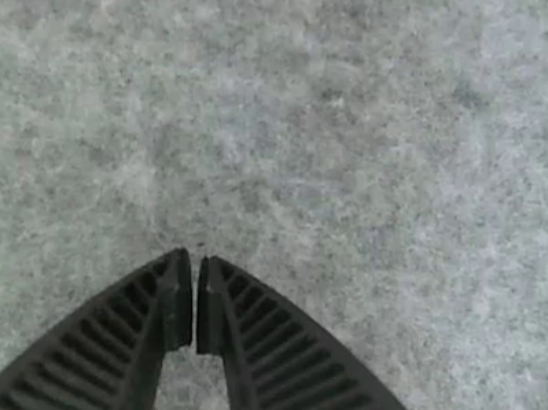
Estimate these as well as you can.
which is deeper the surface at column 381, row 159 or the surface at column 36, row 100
surface at column 381, row 159
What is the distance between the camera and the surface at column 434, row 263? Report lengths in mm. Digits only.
153
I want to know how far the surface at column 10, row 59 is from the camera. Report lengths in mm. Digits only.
121
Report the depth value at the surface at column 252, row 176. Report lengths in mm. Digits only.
138
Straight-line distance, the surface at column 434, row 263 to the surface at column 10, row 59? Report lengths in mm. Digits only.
107
